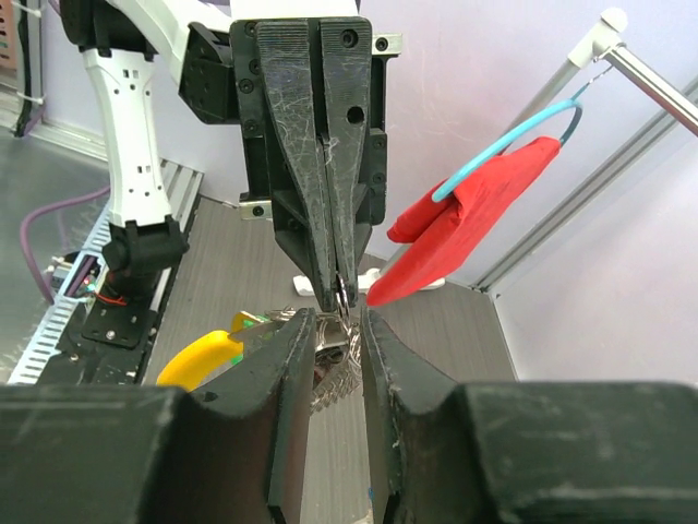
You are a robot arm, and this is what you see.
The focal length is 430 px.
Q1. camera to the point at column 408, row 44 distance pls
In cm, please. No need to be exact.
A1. roughly 68 centimetres

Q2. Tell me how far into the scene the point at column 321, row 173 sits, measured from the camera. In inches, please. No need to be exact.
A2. roughly 7 inches

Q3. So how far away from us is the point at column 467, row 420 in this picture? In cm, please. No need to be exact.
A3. roughly 4 centimetres

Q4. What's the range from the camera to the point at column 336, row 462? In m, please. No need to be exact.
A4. roughly 0.60 metres

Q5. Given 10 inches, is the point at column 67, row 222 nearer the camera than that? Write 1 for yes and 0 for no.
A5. 0

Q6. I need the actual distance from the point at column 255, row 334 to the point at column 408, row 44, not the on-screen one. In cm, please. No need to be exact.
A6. roughly 66 centimetres

